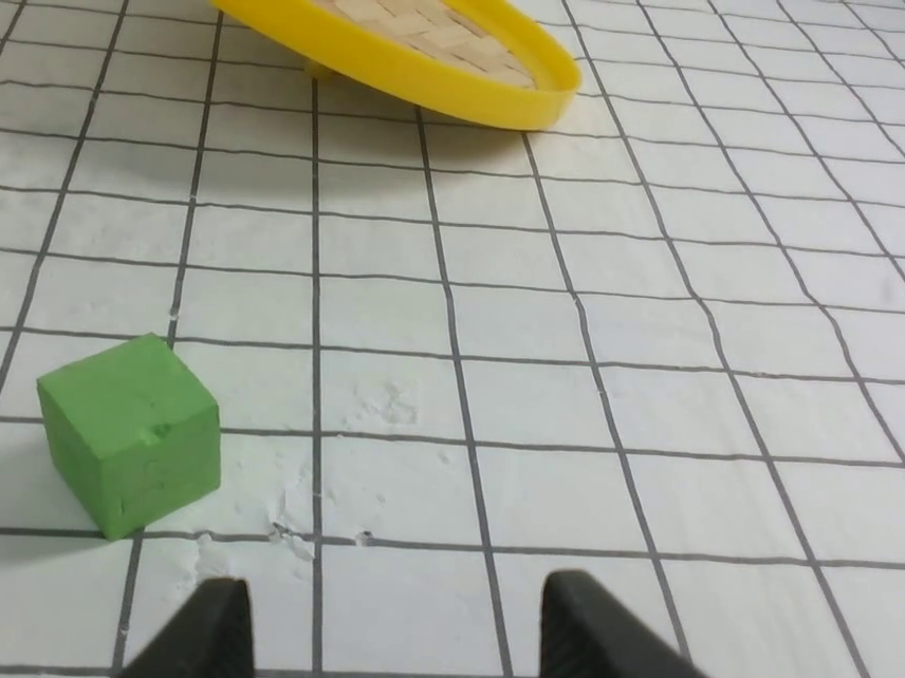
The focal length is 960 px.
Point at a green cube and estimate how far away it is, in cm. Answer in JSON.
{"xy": [130, 434], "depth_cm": 23.4}
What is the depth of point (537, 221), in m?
0.382
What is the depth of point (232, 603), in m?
0.105
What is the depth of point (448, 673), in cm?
23.5
